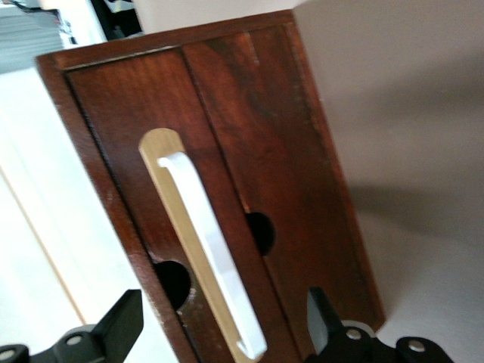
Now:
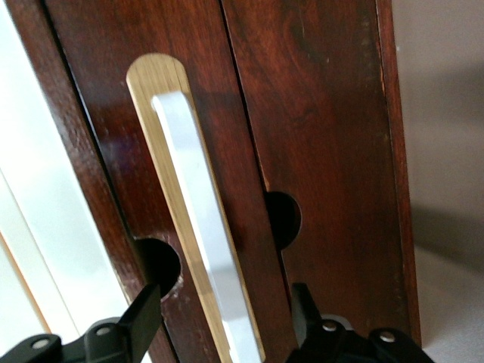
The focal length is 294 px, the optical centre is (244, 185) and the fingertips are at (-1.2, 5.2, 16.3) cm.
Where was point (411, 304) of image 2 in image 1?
[370, 285]
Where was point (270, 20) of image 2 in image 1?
[232, 94]
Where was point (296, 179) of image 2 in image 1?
[266, 201]
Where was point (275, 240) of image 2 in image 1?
[258, 249]
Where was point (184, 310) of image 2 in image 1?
[199, 315]
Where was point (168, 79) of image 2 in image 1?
[168, 144]
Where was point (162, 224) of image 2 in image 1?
[175, 249]
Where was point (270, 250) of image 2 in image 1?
[256, 257]
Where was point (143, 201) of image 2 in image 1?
[159, 233]
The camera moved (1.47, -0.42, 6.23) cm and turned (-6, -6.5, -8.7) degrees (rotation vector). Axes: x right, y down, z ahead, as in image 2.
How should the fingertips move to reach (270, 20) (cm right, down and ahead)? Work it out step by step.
In image 1: (232, 94)
Lens distortion: small
Corrected for the turn = (232, 94) rotated by (6, 6.5, 8.7) degrees = (282, 60)
Shift in y = 60 - 20 = 40 px
Pixels from centre = 60 - 185 = -125 px
Depth = (focal length * move down - pixels from centre * move ahead) / shift = (294 * (-0.42) - (-125) * 6.23) / 40 = (-123.48 - (-778.75)) / 40 = 655.27 / 40 = 16.4 cm
Right of the camera = (x - centre x) * depth / focal length = (270 - 244) * 16.4 / 294 = 1.5 cm
Down from the camera = (y - centre y) * depth / focal length = (20 - 185) * 16.4 / 294 = -9.2 cm
Offset = (right, down, depth) - fingertips = (1.5, -9.2, 16.4) - (-1.2, 5.2, 16.3) = (2.7, -14.4, 0.1) cm
Between the fingers? no
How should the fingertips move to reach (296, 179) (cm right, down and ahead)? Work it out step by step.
In image 1: (266, 201)
Lens distortion: small
Corrected for the turn = (266, 201) rotated by (6, 6.5, 8.7) degrees = (299, 176)
Shift in x = 299 - 296 = 3 px, too small to triangulate
Estimated depth ≈ 18.5 cm
Right of the camera = (x - centre x) * depth / focal length = (296 - 244) * 18.5 / 294 = 3.3 cm
Down from the camera = (y - centre y) * depth / focal length = (179 - 185) * 18.5 / 294 = -0.4 cm
Offset = (right, down, depth) - fingertips = (3.3, -0.4, 18.5) - (-1.2, 5.2, 16.3) = (4.5, -5.6, 2.2) cm
Between the fingers? no
